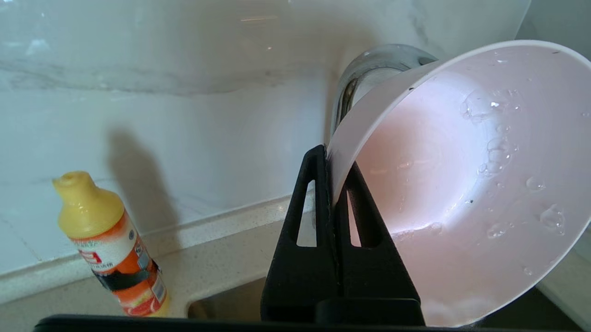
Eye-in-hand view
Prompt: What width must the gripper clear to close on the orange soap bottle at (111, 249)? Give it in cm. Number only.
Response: 5.7

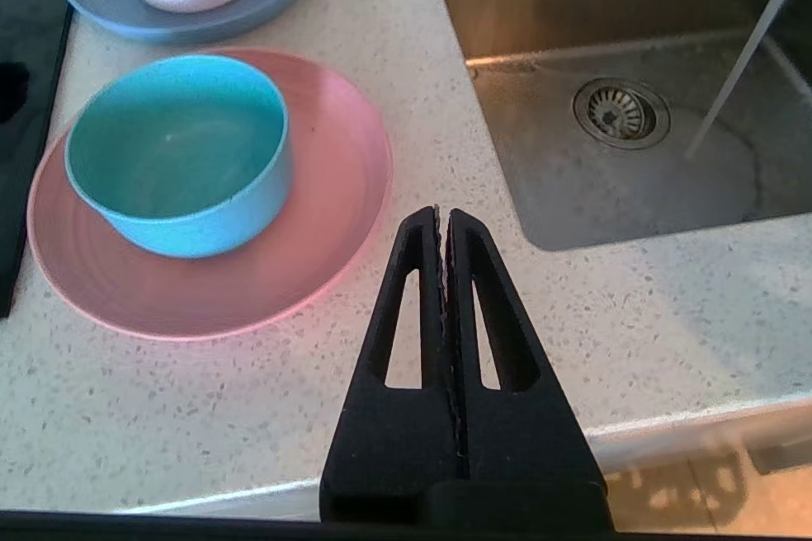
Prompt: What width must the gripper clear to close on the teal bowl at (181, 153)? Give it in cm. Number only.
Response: 11.5

